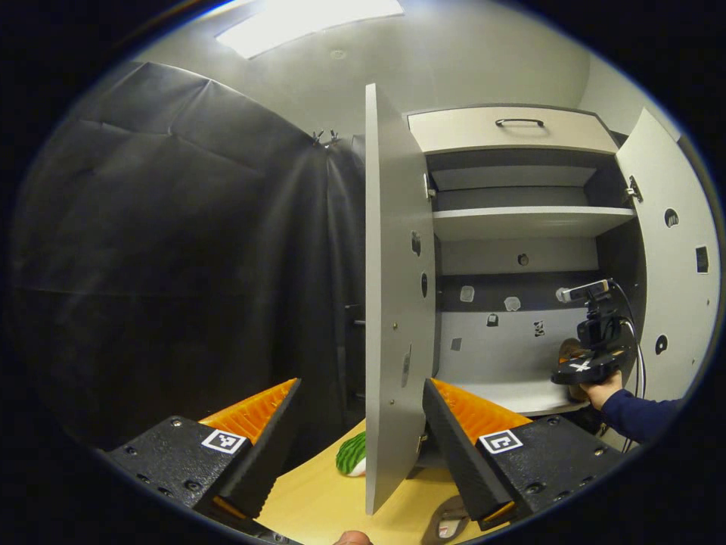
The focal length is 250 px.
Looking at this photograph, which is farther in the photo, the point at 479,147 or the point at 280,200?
the point at 280,200

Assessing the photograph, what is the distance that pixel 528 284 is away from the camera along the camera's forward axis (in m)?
0.518

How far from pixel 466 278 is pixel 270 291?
549mm

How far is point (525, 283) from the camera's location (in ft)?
1.709

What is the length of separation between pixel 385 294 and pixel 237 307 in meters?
0.490

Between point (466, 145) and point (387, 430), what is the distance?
1.891ft

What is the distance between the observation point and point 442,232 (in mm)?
545

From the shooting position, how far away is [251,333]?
1.931 ft

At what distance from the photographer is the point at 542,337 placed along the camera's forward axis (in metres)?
0.495

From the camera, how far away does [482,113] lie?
0.399 m

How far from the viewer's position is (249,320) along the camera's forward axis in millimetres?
590

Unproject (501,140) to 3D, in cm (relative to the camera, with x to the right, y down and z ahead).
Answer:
(29.6, -32.4, 38.3)

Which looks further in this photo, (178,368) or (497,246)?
(497,246)

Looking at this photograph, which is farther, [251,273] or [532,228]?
[251,273]

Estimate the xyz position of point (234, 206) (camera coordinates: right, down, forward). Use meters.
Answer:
(-0.345, -0.203, 0.565)

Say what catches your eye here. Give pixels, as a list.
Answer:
- desk (319,499)

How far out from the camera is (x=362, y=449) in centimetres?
58.5

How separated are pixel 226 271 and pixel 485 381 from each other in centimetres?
76.4
